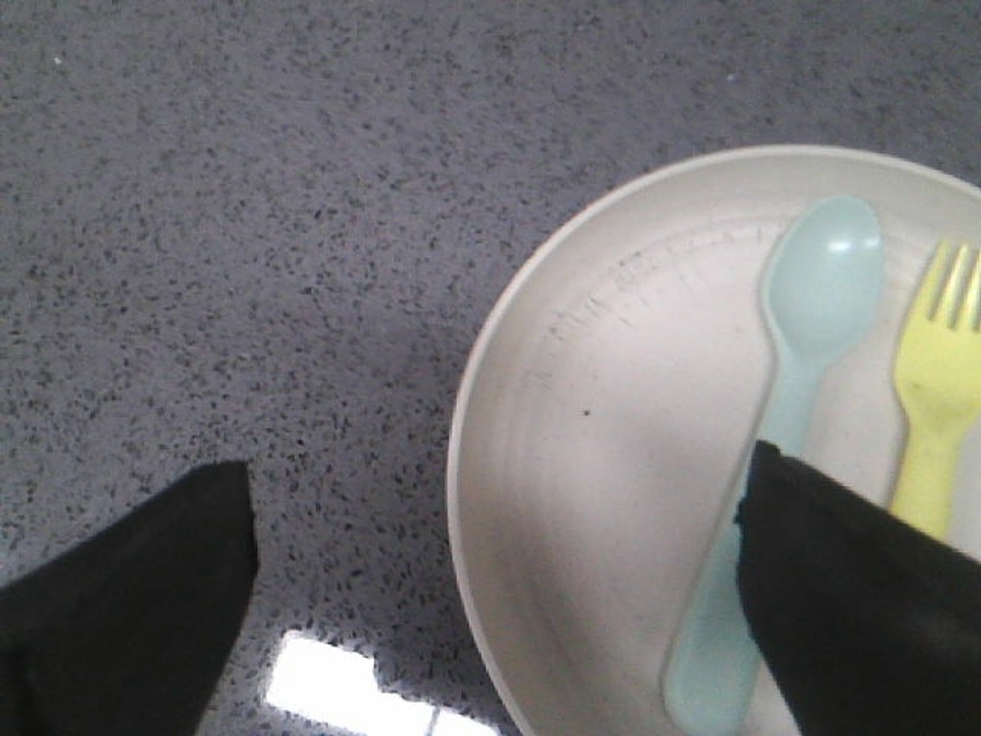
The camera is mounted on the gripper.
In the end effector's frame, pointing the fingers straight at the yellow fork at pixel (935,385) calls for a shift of 13.2 centimetres right and 2.0 centimetres down.
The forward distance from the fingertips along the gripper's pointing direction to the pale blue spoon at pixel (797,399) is 10.5 centimetres.
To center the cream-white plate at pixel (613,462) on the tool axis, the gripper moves 3.9 centimetres right and 4.5 centimetres down.
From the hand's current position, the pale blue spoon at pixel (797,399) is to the right.
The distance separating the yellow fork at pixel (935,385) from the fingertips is 17.1 centimetres.
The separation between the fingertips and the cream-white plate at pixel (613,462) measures 12.0 centimetres.
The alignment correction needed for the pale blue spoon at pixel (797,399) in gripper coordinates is 9.2 centimetres right and 2.4 centimetres down.
